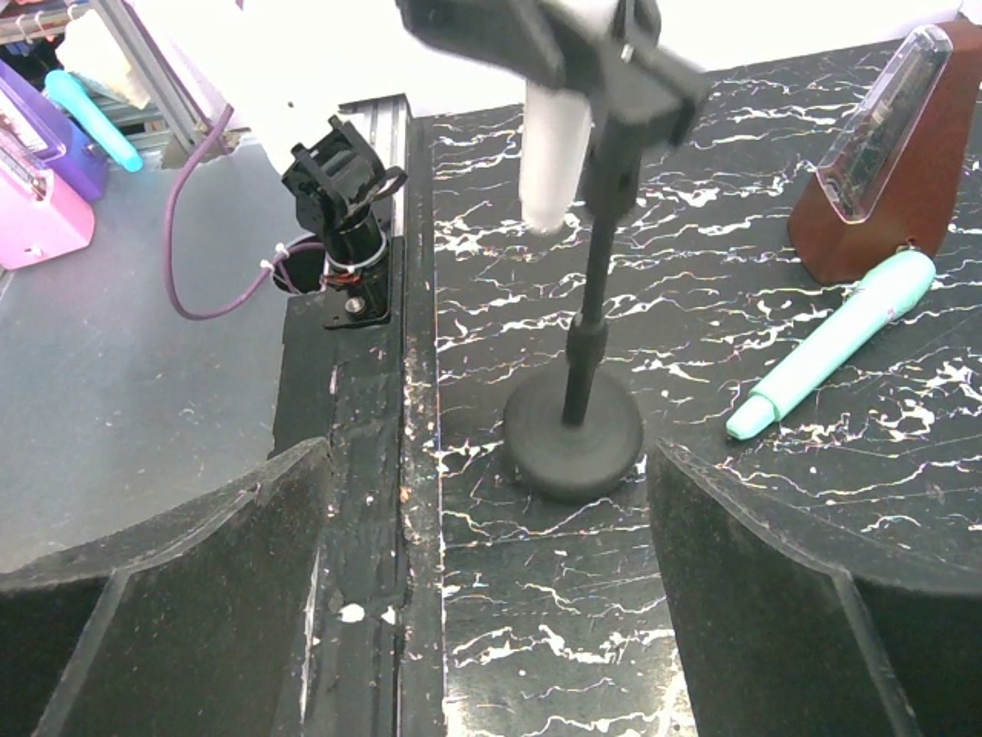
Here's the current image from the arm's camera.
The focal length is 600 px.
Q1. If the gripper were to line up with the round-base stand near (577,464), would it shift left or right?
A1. right

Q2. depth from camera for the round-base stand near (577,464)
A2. about 17.5 inches

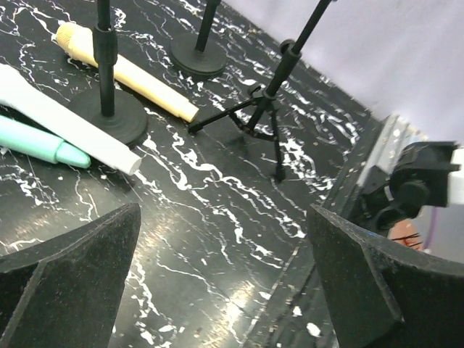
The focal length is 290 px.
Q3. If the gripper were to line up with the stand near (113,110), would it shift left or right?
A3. left

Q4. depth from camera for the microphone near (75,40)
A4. about 15.9 inches

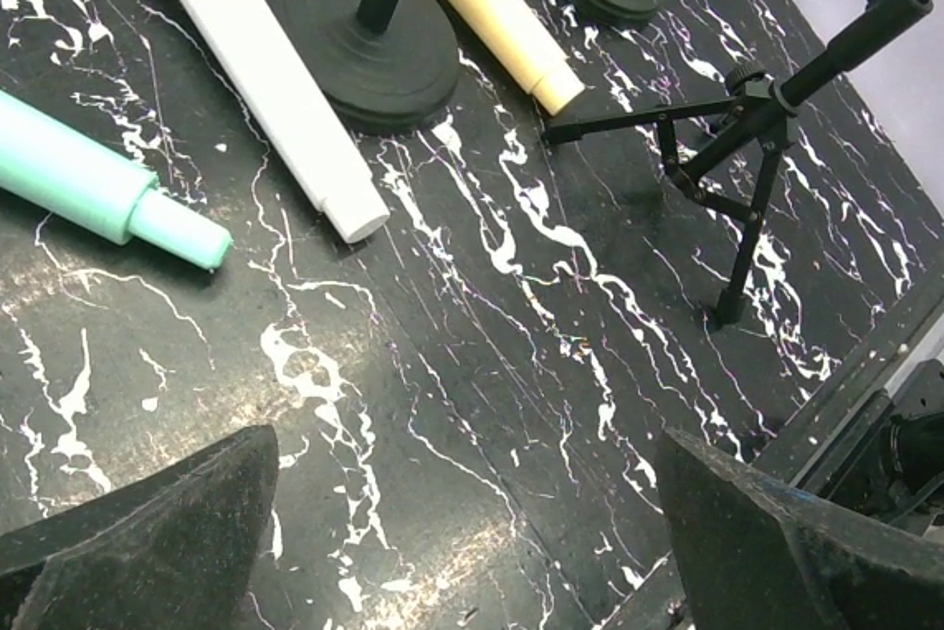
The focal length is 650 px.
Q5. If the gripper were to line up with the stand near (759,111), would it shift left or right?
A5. right

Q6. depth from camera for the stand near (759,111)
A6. about 13.6 inches

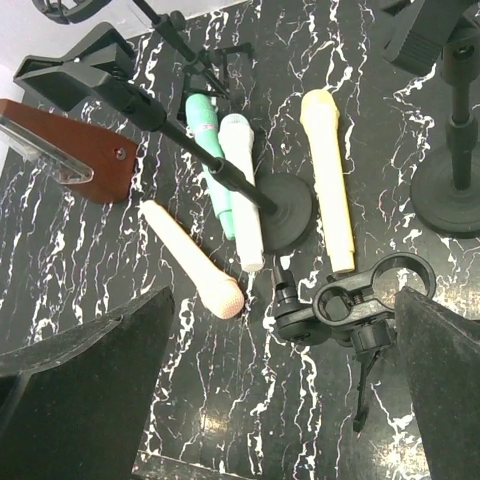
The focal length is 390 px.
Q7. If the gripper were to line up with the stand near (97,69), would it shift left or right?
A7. left

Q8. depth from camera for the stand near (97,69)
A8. about 9.4 inches

